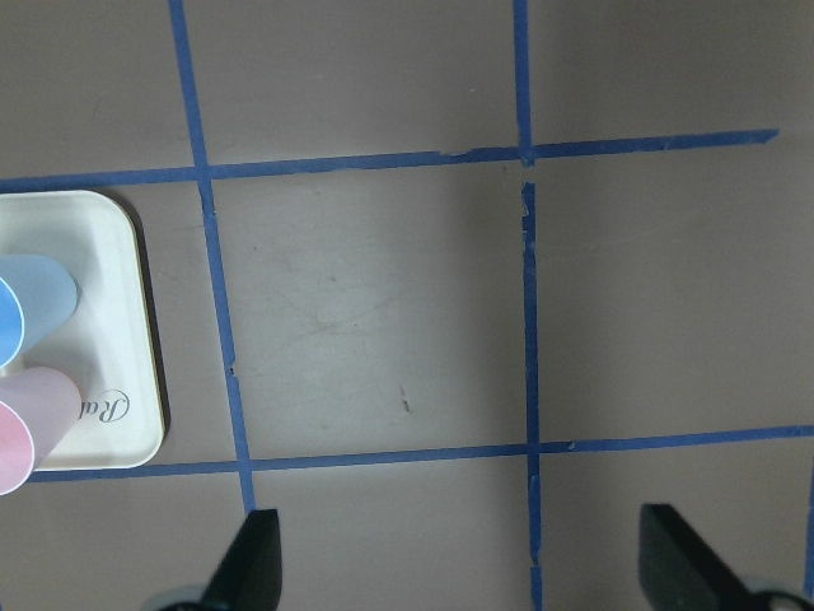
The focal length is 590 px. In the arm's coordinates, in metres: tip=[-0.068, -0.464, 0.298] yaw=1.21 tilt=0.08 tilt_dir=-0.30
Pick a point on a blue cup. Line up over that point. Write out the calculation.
Blue cup: at (32, 299)
Spot straight below the gripper: (426, 305)
Gap right in the image ≈ -0.261 m
Gap up in the image ≈ 0.022 m
Image right, in the arm's axes = (cos(yaw), sin(yaw)) = (cos(1.21), sin(1.21)) = (0.353, 0.936)
Image up, in the arm's axes = (-sin(yaw), cos(yaw)) = (-0.936, 0.353)
Move = gap right * image right + gap up * image up = -0.261 * (0.353, 0.936) + 0.022 * (-0.936, 0.353) = (-0.113, -0.237) m
Target = tip + move = (-0.068, -0.464) + (-0.113, -0.237) = (-0.181, -0.701) m
Distance to move = sqrt((-0.113)^2 + (-0.237)^2) = 0.263 m
Already lined up (within 0.02 m)? 0.263 >= 0.02, so no
